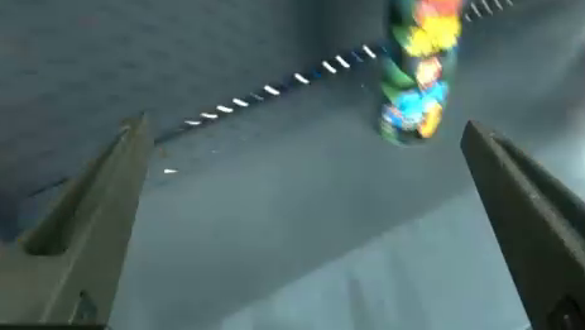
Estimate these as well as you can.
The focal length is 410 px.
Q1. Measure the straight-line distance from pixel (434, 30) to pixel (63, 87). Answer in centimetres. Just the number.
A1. 27.8

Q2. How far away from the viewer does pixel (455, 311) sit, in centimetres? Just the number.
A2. 30.6

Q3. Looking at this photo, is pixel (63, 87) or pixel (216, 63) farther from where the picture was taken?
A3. pixel (216, 63)

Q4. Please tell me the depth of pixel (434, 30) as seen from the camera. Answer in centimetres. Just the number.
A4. 31.8

